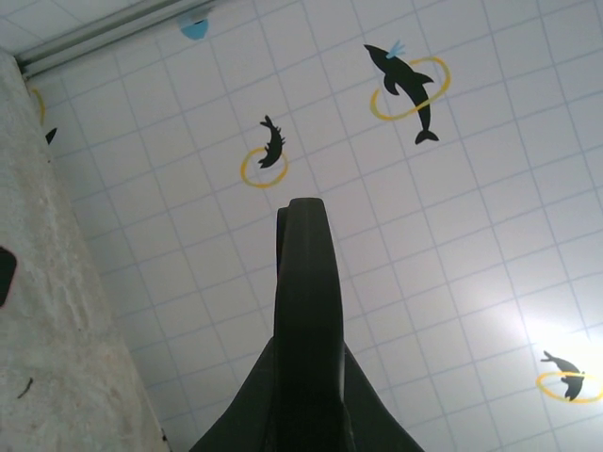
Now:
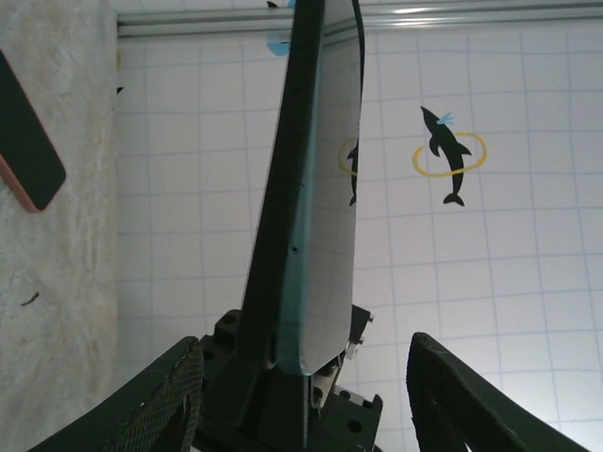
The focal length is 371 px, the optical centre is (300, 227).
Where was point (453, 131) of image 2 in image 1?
[407, 61]
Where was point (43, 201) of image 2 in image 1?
[0, 297]
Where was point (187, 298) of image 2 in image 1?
[191, 313]
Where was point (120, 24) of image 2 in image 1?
[23, 64]
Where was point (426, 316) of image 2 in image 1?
[427, 265]
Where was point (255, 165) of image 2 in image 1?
[212, 165]
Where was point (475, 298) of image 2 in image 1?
[473, 233]
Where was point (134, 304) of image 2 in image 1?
[145, 332]
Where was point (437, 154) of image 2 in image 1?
[396, 93]
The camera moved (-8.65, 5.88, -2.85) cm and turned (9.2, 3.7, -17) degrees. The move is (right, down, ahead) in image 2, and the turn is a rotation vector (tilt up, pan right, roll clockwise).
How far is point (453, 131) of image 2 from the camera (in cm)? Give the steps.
Same point in image 1: (407, 61)
Lens distortion: small
Without the rotation = (407, 61) rotated by (-9.2, -3.7, 17) degrees = (410, 162)
Parallax in x = 410 − 453 = -43 px
Pixels from centre = 410 − 300 = 110 px
Depth = (focal length × move right − pixels from centre × move ahead) ÷ parallax = (371 × (-8.65) − 110 × (-2.85)) ÷ (-43) = (-3209.15 − (-313.5)) ÷ (-43) = -2895.65 ÷ (-43) = 67.3 cm
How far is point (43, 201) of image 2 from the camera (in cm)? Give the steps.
Same point in image 1: (0, 297)
Lens distortion: small
Without the rotation = (0, 297) rotated by (-9.2, -3.7, 17) degrees = (-67, 262)
Parallax in x = -67 − 43 = -110 px
Pixels from centre = -67 − 300 = -367 px
Depth = (focal length × move right − pixels from centre × move ahead) ÷ parallax = (371 × (-8.65) − (-367) × (-2.85)) ÷ (-110) = (-3209.15 − 1045.95) ÷ (-110) = -4255.1 ÷ (-110) = 38.7 cm
